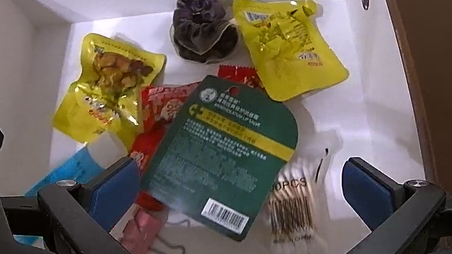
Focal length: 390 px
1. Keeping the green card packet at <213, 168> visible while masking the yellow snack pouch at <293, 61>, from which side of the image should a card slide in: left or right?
right
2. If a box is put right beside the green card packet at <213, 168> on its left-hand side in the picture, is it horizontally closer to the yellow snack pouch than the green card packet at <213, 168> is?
no
